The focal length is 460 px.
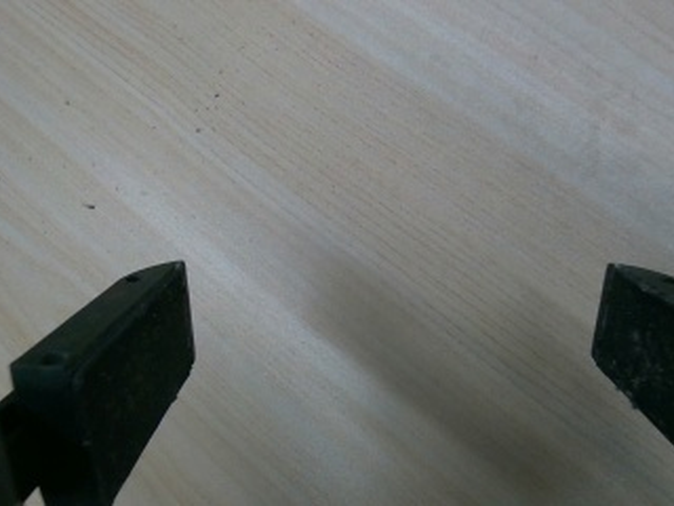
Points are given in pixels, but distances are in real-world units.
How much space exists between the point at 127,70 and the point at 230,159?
0.051 m

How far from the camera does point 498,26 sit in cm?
12.6

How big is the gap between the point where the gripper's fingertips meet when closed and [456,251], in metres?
0.025

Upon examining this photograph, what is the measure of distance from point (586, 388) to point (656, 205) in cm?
5.0

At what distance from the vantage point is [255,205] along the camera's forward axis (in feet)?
0.465

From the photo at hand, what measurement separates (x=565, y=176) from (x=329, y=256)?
0.068 metres

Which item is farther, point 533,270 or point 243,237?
point 243,237

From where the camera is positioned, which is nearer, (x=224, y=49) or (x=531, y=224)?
(x=531, y=224)

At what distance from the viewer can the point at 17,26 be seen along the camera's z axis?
6.68 inches

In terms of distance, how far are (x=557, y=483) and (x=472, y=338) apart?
4.3 centimetres

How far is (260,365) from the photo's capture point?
5.49 inches

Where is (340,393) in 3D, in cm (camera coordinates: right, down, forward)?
(0.1, 4.1, 13.3)

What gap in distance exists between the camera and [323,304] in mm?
135

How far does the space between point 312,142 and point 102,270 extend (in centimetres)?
8.3

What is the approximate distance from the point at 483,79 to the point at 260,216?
0.076 m

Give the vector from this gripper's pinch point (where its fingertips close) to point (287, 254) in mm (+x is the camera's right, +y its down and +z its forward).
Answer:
(-28, -6, 26)

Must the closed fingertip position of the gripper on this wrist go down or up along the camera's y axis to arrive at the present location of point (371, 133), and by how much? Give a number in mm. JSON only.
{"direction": "up", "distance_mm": 41}

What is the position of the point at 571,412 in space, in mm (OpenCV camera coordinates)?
(61, 41, 116)

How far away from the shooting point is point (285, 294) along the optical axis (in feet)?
0.453

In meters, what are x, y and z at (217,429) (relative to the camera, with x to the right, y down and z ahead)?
(-0.037, 0.054, 0.143)

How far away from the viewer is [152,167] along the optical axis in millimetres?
152

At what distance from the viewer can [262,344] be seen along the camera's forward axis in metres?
0.140

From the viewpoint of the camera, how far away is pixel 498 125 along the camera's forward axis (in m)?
0.124

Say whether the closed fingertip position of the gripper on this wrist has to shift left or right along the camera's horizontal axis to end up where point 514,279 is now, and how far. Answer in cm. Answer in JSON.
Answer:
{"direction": "right", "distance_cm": 3.5}
